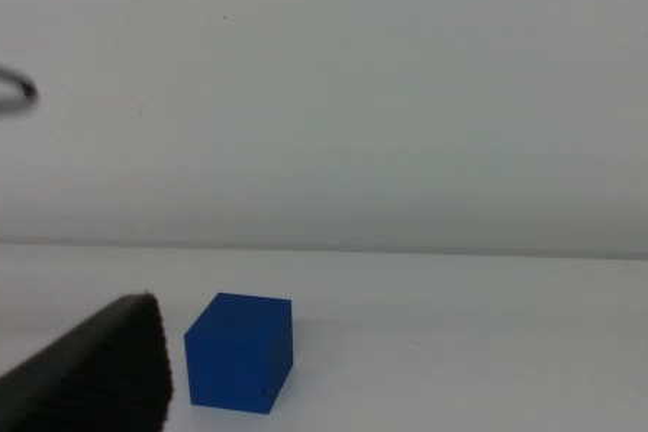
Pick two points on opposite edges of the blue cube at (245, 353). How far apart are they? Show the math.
Real size ~ 6.9 cm
Edges: (186, 347), (291, 358)
Size in the image = sqrt((291 - 186)**2 + (358 - 347)**2) = 106 px
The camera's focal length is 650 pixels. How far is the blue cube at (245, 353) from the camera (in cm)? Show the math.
Distance = focal length * real size / size in the image = 650 * 6.9 / 106 = 42.3 cm
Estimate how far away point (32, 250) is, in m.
0.601
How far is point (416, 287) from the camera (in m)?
0.554
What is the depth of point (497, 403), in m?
0.421
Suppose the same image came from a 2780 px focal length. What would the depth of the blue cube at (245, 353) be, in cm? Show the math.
Distance = focal length * real size / size in the image = 2780 * 6.9 / 106 = 181.0 cm
